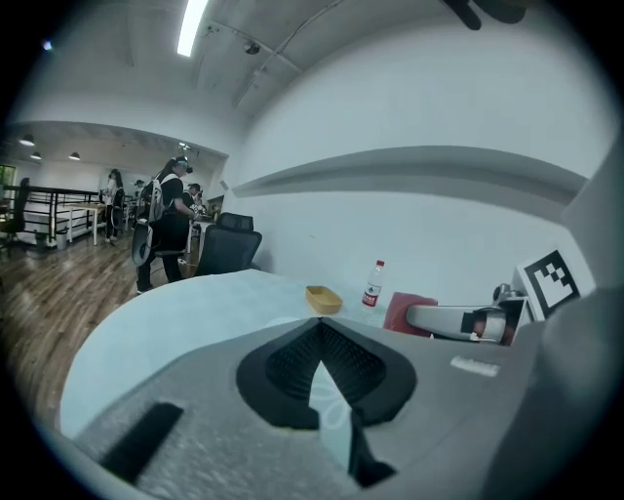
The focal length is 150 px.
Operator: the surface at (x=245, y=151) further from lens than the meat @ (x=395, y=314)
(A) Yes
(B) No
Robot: A
